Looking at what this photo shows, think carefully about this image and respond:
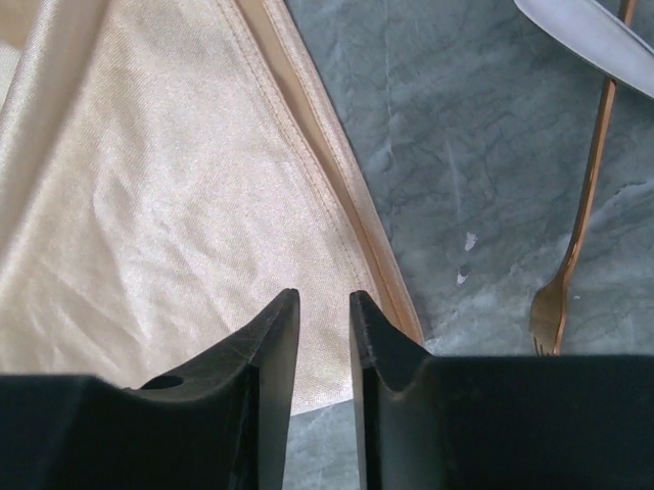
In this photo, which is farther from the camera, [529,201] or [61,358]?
[61,358]

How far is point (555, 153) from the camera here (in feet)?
0.48

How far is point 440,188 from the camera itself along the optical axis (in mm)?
161

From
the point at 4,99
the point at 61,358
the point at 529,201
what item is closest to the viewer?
the point at 529,201

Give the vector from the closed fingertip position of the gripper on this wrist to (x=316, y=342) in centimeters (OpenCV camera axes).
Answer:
(-0.4, 2.5, 4.5)

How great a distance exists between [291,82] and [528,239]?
0.10 meters

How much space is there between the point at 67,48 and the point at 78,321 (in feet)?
0.44

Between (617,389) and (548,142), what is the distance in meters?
0.13

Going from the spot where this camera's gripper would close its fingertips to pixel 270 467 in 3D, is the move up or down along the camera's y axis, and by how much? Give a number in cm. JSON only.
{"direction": "down", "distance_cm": 2.9}

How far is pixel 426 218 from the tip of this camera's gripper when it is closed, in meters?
0.05

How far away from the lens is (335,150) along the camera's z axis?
16.9cm

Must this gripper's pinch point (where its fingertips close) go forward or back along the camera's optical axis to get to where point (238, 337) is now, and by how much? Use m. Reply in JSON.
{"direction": "back", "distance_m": 0.048}

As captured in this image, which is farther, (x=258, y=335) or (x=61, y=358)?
(x=61, y=358)

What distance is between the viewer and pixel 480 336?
0.17 meters

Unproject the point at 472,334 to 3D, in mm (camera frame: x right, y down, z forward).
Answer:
(57, 35, 171)

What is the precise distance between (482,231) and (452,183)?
0.068 ft

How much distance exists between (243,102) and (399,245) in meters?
0.08

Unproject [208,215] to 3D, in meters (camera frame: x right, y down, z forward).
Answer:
(-0.051, -0.013, 0.195)

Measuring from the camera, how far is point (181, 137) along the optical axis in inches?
7.44

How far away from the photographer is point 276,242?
0.19 meters

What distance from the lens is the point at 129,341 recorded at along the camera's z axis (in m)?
0.23

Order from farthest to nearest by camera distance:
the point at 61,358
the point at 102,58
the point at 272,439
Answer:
1. the point at 61,358
2. the point at 102,58
3. the point at 272,439

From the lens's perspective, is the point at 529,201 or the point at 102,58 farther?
the point at 102,58

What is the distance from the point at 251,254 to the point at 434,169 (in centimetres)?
8.5

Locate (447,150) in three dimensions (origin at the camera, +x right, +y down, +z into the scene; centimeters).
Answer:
(4.3, -3.4, 15.7)

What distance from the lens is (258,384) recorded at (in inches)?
3.22

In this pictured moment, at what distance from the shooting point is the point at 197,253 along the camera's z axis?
0.20 meters
